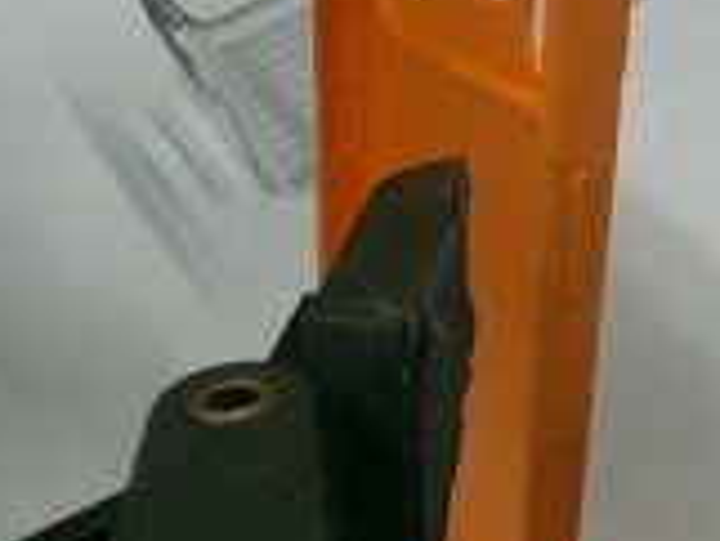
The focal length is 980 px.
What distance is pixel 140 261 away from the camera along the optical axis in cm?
33.8

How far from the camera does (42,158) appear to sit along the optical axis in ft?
1.26

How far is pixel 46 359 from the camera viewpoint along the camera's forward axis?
12.62 inches

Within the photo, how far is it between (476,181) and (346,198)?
0.138ft

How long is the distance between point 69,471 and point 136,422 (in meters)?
0.02

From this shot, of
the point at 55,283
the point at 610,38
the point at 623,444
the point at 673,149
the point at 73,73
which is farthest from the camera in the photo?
the point at 73,73

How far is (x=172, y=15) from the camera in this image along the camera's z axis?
303 millimetres

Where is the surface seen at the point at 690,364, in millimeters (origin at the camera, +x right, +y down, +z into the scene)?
(90, 26, 259)

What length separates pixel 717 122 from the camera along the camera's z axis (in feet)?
1.03

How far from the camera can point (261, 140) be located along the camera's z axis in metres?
0.34

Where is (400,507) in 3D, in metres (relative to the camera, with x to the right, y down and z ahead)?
(0.003, 0.018, 0.076)

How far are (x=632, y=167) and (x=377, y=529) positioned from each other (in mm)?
255

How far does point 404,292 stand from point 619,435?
0.19 metres

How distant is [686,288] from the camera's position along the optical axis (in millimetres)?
275

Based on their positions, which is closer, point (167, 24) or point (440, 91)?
point (440, 91)

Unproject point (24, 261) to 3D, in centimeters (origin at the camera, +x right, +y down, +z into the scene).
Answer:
(-10.8, -0.4, 35.1)

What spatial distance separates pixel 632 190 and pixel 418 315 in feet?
0.81

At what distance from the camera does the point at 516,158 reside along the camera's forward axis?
137 millimetres

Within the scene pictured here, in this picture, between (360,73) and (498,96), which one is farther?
(360,73)

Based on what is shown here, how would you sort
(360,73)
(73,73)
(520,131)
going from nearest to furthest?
(520,131), (360,73), (73,73)

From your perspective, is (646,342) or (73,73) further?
(73,73)

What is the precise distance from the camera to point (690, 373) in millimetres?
257

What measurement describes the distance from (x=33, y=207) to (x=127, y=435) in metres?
0.11
